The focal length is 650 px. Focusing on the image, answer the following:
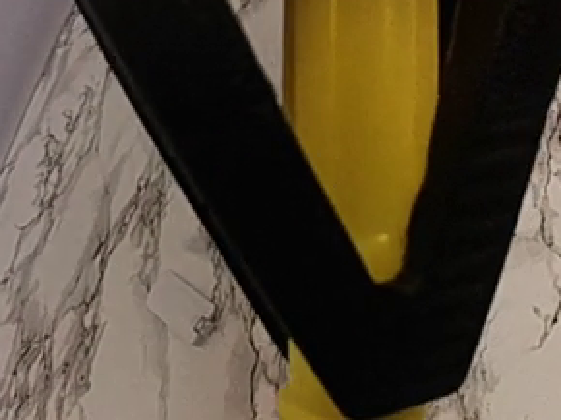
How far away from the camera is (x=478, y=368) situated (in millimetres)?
280

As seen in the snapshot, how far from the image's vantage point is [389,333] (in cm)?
6.6

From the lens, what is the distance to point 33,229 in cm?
52.2

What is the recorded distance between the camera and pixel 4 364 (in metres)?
0.466

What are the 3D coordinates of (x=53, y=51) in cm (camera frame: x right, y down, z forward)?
(-24.3, -16.6, 65.3)

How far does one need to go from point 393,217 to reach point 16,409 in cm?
44.8

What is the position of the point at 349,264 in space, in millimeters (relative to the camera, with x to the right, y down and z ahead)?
(6, 5, 62)

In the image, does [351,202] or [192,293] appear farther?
[192,293]

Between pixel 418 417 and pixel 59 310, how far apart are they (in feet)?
1.391

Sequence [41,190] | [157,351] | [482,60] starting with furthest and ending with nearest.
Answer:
[41,190] → [157,351] → [482,60]

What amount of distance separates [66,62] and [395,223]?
2.022 ft

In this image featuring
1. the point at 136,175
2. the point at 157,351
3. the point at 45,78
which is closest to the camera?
the point at 157,351

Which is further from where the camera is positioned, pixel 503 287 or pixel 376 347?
pixel 503 287

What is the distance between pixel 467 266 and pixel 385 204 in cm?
1.1

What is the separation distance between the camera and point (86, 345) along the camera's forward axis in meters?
0.424

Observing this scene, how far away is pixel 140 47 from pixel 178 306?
0.352m

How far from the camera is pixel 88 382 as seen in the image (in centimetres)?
40.8

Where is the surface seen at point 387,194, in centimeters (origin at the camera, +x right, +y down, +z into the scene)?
(1.1, -0.2, 6.6)

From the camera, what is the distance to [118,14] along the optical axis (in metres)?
0.049

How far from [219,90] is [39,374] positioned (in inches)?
17.32

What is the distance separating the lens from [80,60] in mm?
609

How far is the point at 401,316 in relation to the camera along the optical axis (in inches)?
2.57

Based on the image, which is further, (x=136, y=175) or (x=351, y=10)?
(x=136, y=175)
